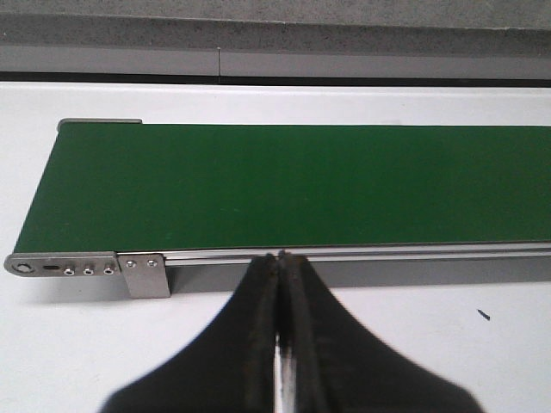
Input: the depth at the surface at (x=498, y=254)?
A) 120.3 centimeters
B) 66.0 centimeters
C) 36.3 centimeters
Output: C) 36.3 centimeters
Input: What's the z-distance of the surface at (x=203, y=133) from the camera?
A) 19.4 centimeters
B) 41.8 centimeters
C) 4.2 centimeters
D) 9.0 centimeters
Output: B) 41.8 centimeters
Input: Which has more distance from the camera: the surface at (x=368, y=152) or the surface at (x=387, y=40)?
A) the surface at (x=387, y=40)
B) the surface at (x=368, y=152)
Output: A) the surface at (x=387, y=40)
